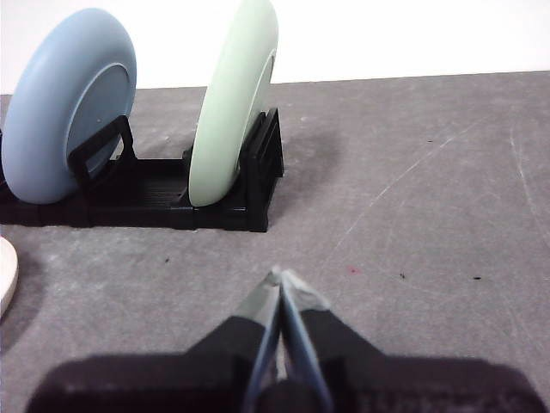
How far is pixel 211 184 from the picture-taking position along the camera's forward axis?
314 millimetres

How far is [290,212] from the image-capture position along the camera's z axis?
385 mm

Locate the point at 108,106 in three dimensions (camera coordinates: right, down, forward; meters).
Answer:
(-0.177, -0.101, 0.397)

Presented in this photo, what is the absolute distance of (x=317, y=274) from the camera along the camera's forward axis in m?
0.31

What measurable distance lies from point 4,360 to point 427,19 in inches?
29.05

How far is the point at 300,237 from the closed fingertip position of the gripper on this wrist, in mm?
217

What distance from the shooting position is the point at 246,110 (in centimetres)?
29.6

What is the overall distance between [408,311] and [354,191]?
0.16m

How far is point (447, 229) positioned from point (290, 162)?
20.6 cm

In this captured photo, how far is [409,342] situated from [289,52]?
0.62m

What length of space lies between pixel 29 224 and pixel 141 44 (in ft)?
1.65

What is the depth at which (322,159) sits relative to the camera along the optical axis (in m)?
0.47

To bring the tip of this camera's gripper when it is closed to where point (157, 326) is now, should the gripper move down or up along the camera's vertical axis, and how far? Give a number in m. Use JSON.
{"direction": "down", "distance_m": 0.061}

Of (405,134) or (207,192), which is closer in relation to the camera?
(207,192)

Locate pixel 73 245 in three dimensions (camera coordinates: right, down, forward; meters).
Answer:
(-0.198, 0.038, 0.370)

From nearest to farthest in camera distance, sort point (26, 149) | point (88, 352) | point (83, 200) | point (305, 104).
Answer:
point (88, 352) < point (26, 149) < point (83, 200) < point (305, 104)

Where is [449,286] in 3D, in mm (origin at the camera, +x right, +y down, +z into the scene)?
(123, 60, 286)

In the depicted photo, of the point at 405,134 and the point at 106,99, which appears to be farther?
the point at 405,134

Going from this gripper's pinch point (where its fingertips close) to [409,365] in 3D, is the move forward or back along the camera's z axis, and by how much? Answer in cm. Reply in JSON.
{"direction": "back", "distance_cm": 7.7}

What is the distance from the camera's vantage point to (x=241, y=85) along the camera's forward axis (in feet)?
0.92

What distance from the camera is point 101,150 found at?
1.359 ft

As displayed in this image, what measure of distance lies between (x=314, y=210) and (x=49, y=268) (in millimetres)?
246

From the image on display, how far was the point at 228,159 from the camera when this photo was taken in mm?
305

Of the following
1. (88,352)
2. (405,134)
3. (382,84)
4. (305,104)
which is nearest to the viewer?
(88,352)

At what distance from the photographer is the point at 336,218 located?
369mm

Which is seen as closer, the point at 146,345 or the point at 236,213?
the point at 146,345

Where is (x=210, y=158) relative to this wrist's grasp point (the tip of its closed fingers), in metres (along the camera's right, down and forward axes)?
(-0.054, -0.061, 0.158)
